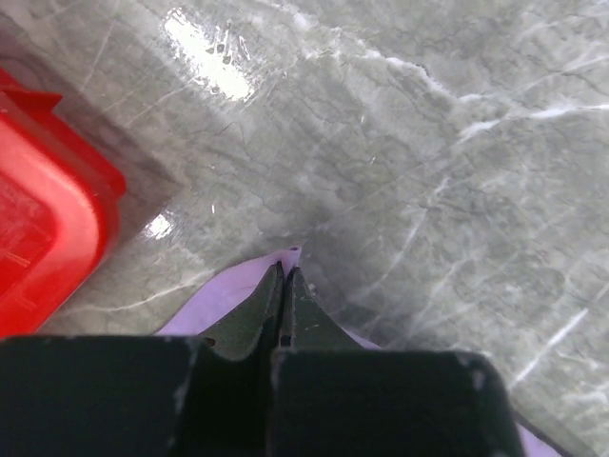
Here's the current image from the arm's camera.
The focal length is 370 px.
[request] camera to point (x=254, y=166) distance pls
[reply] 182mm
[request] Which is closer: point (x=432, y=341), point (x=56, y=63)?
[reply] point (x=56, y=63)
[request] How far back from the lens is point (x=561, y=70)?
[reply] 186mm
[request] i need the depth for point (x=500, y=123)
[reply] 190mm
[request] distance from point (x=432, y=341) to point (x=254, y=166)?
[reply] 147mm
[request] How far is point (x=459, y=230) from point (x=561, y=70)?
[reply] 94mm
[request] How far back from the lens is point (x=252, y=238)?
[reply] 192mm
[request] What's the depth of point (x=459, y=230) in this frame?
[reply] 204mm
